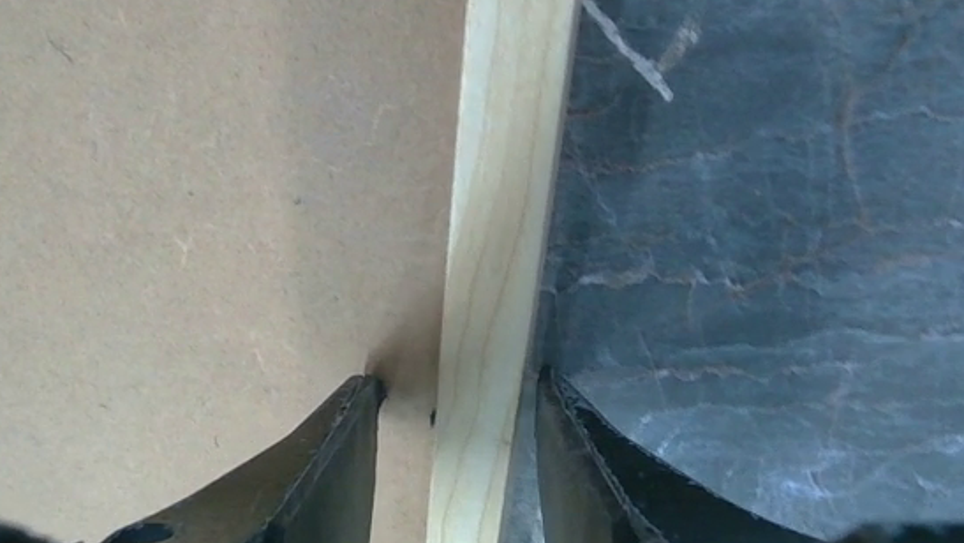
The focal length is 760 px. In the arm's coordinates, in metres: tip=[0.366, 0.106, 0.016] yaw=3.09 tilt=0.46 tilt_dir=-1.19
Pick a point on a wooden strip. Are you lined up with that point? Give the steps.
Wooden strip: pixel (501, 275)
Where the gripper would land: (455, 389)
Gap right in the image ≈ 0.010 m
Gap up in the image ≈ 0.027 m
Image right, in the arm's axes = (cos(yaw), sin(yaw)) = (cos(3.09), sin(3.09)) = (-0.999, 0.052)
Image up, in the arm's axes = (-sin(yaw), cos(yaw)) = (-0.052, -0.999)
Move = gap right * image right + gap up * image up = 0.010 * (-0.999, 0.052) + 0.027 * (-0.052, -0.999) = (-0.011, -0.026) m
Target = tip + move = (0.366, 0.106) + (-0.011, -0.026) = (0.355, 0.080) m
Length of the move = sqrt((-0.011)^2 + (-0.026)^2) = 0.028 m
Lined up (within 0.02 m)? 0.028 >= 0.02, so no
